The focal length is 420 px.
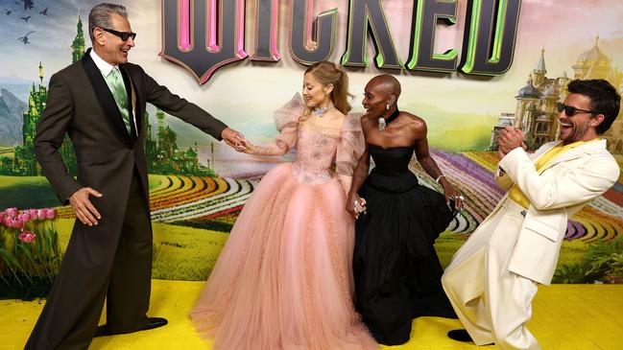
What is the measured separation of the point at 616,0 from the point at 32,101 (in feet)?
17.2

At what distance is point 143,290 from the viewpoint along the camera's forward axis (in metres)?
2.97

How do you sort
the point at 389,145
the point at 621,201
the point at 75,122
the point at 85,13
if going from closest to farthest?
1. the point at 75,122
2. the point at 389,145
3. the point at 85,13
4. the point at 621,201

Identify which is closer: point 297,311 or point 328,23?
point 297,311

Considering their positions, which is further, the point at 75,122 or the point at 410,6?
the point at 410,6

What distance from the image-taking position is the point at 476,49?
371cm

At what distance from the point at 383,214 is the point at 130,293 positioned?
1.85 meters

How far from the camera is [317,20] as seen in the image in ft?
11.7

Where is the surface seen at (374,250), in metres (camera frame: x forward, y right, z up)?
(2.93, 0.44, -0.53)

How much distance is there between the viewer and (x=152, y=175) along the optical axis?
379 cm

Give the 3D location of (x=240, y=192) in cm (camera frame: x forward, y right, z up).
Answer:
(389, -66, -16)

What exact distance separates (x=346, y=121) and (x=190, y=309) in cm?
192

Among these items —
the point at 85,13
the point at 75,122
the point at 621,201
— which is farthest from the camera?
the point at 621,201

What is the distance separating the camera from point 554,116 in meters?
3.99

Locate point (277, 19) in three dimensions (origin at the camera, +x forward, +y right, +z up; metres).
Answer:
(3.57, -0.28, 1.32)

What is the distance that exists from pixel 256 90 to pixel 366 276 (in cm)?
186

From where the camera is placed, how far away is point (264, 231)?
2969mm

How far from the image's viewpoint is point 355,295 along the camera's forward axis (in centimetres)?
304

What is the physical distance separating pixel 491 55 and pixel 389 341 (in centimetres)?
260

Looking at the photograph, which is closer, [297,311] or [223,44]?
[297,311]

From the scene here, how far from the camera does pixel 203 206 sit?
3.89 meters

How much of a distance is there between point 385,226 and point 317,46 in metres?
1.66

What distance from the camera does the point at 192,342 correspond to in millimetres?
2873
